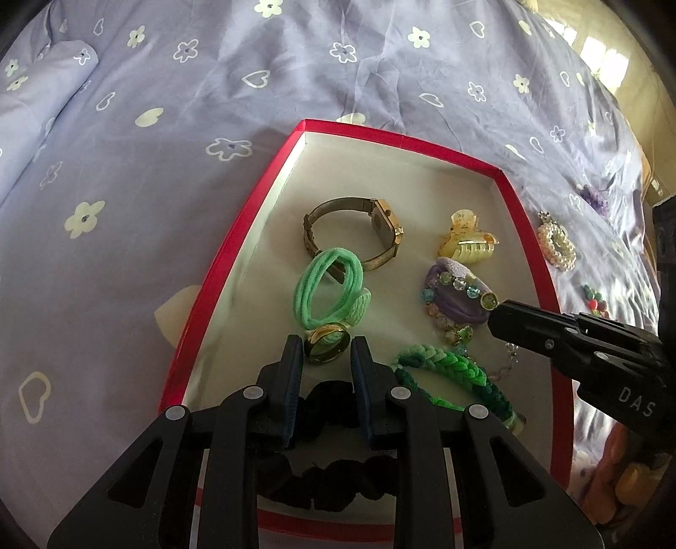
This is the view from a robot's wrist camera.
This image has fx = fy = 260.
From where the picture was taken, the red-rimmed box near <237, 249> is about 14 cm away.
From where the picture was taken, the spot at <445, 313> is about 14 cm away.
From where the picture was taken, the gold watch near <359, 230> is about 18 cm away.
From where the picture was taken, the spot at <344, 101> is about 27 cm away.
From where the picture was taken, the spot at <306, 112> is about 25 cm away.
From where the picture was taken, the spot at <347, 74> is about 28 cm away.
